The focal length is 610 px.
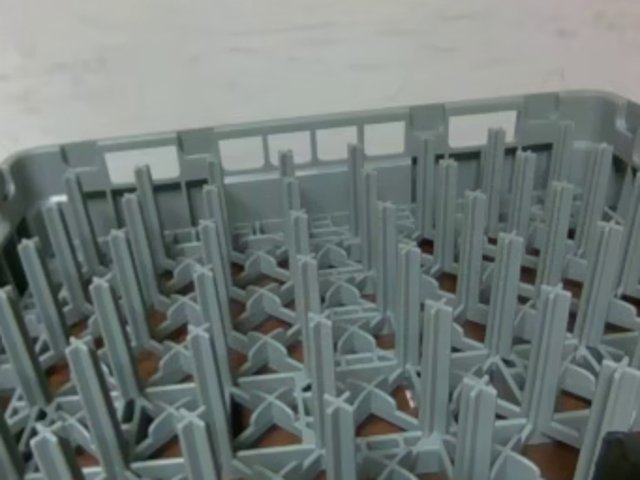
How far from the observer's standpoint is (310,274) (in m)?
0.38

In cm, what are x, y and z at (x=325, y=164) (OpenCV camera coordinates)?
(0.4, -6.3, 51.0)

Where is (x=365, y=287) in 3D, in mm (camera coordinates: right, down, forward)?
(31, 34, 431)

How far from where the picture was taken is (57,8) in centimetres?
52.3

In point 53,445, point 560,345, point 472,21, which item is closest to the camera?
point 53,445

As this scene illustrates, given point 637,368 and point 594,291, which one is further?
point 594,291

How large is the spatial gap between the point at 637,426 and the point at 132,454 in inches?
9.96

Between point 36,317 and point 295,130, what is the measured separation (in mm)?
240

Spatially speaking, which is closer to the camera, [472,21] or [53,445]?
[53,445]

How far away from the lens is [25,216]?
0.47 m

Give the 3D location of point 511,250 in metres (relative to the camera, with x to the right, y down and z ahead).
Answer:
(0.098, 0.006, 0.320)

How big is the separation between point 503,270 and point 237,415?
16.4 centimetres

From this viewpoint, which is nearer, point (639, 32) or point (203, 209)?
point (203, 209)

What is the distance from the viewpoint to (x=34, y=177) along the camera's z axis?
1.581 ft

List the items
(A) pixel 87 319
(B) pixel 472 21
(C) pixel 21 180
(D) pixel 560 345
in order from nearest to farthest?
(D) pixel 560 345, (A) pixel 87 319, (C) pixel 21 180, (B) pixel 472 21

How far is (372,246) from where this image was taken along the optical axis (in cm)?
43.7

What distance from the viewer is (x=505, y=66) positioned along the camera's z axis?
0.58 m

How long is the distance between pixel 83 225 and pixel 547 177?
37.6cm

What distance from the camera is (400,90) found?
58.4 centimetres

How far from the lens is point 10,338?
1.006 ft

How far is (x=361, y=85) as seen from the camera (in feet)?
1.90

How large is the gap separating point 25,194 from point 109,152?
0.07m

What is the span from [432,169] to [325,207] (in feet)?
0.30
